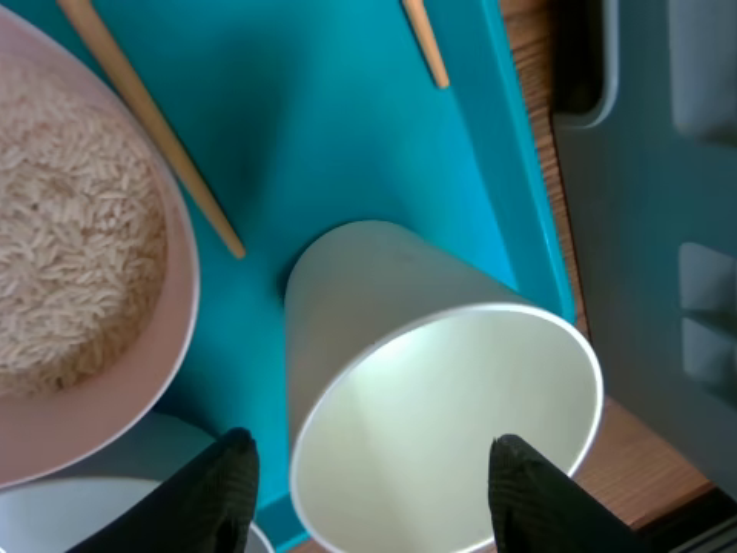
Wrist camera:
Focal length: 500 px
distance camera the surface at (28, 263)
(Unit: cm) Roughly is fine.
14 cm
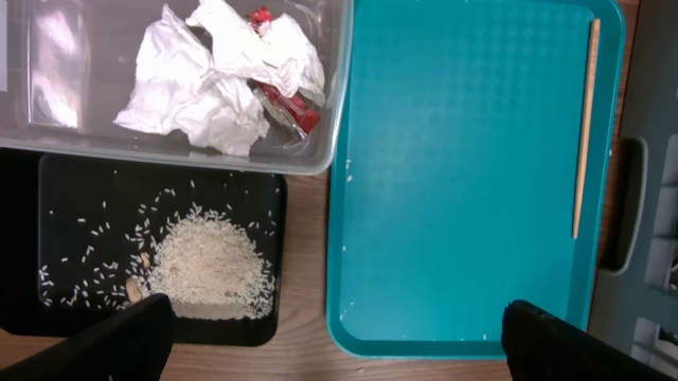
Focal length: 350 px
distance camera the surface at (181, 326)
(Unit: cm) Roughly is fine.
38 cm
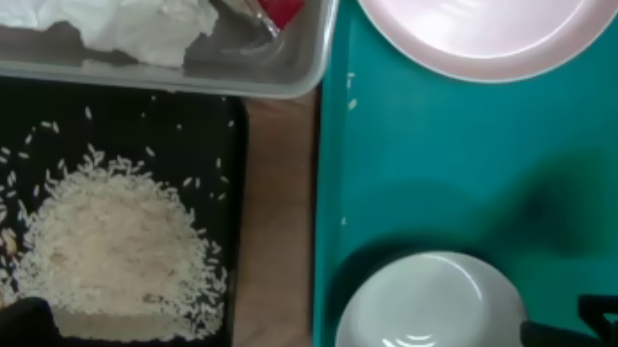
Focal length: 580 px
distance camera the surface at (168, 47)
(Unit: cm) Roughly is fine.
32 cm
